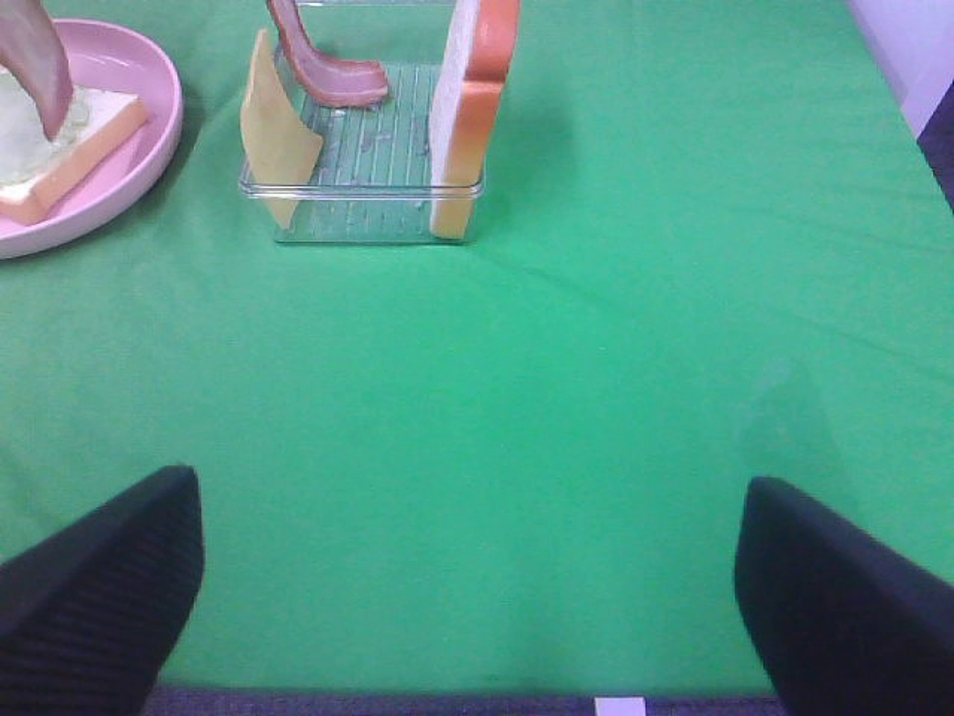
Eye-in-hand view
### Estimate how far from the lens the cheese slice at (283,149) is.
approximately 43.5 cm

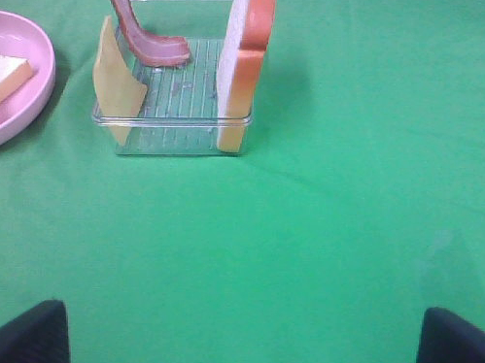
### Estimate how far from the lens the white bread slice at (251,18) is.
approximately 34.2 cm

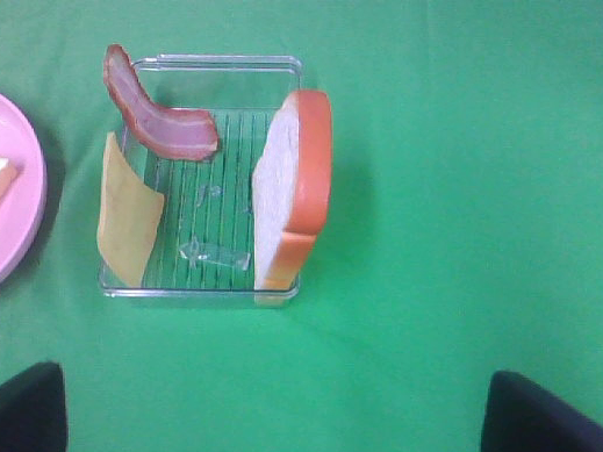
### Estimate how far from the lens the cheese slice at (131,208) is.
approximately 41.8 cm

